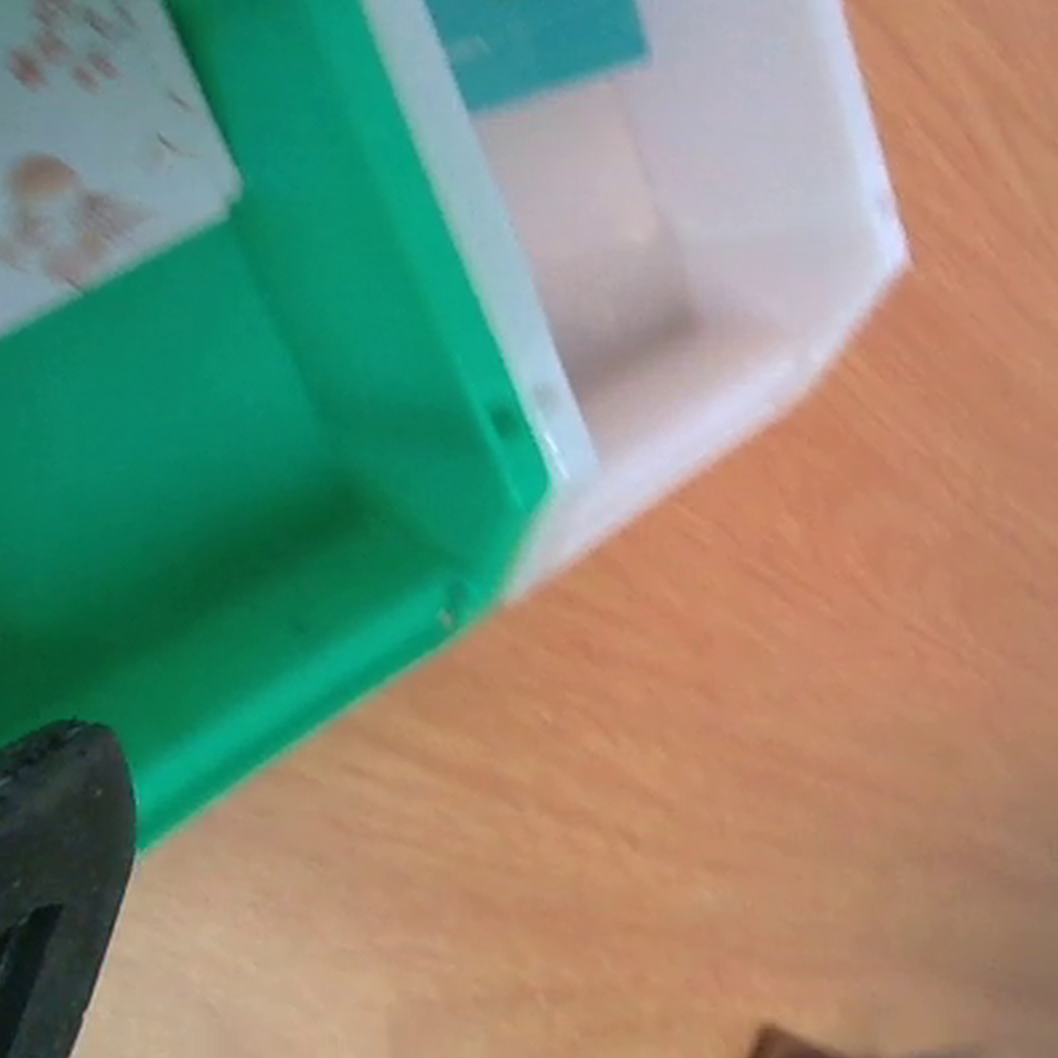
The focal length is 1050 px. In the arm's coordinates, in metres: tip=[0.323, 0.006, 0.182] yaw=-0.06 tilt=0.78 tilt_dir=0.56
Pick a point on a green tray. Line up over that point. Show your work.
Green tray: at (233, 486)
Spot straight below the gripper: (130, 543)
Gap right in the image ~ 0.022 m
Gap up in the image ~ 0.011 m
Image right, in the arm's axes = (cos(yaw), sin(yaw)) = (cos(-0.06), sin(-0.06)) = (0.998, -0.060)
Image up, in the arm's axes = (-sin(yaw), cos(yaw)) = (0.060, 0.998)
Move = gap right * image right + gap up * image up = 0.022 * (0.998, -0.060) + 0.011 * (0.060, 0.998) = (0.023, 0.010) m
Target = tip + move = (0.323, 0.006) + (0.023, 0.010) = (0.346, 0.016) m
Length of the move = sqrt(0.023**2 + 0.010**2) = 0.025 m
Lined up already (within 0.02 m)? 0.025 >= 0.02, so no
